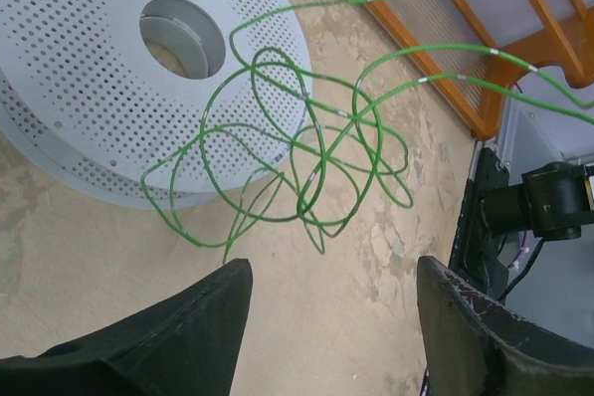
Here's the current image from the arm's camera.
the spool @ (79, 7) lateral displacement from the fingertips: left by 140 mm
the spool @ (79, 7) forward distance from tips along the approach axis: 144 mm
